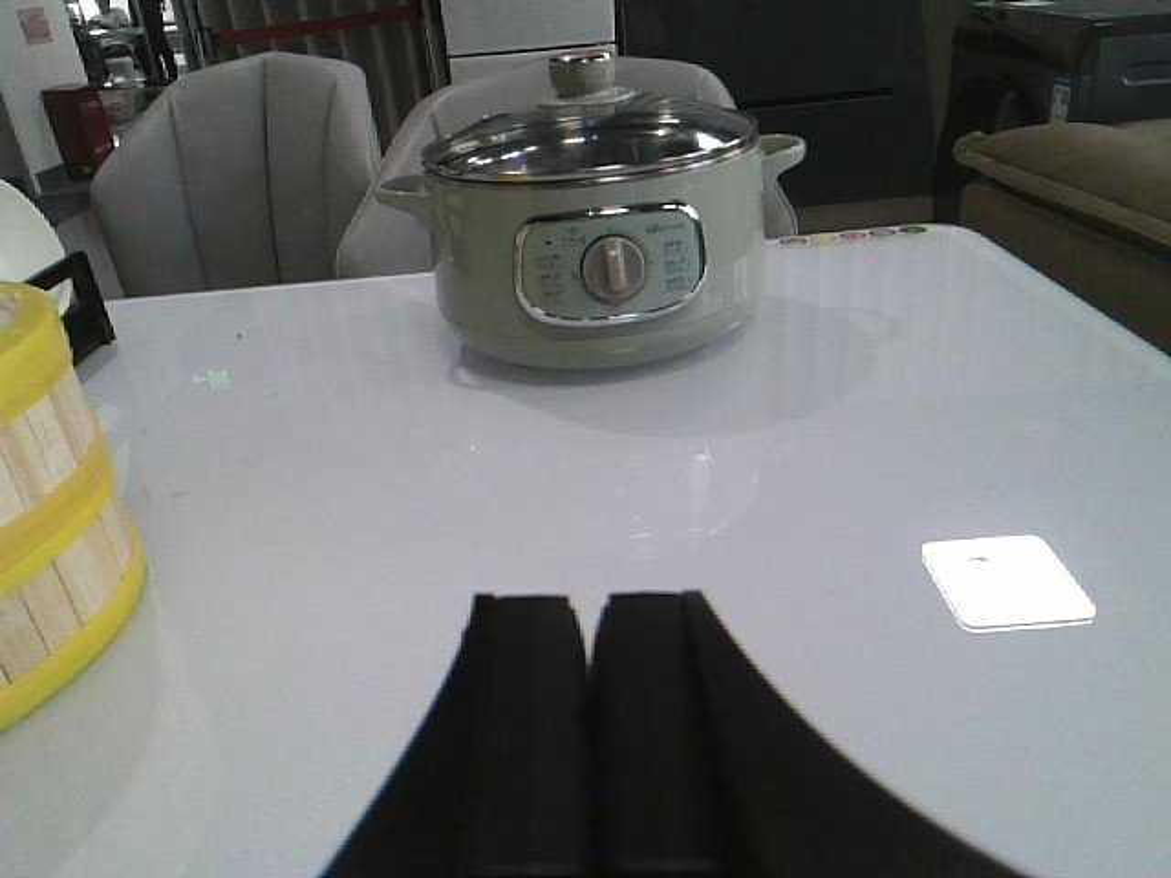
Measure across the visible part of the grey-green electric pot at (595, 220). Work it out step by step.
Actual size ≈ 25.5 cm
Edge pixels: (424, 150), (758, 296)
Size in the image = √((758 - 424)² + (296 - 150)²) = 365 px
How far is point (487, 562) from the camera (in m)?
0.437
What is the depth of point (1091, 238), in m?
1.307
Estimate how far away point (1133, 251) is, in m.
1.214
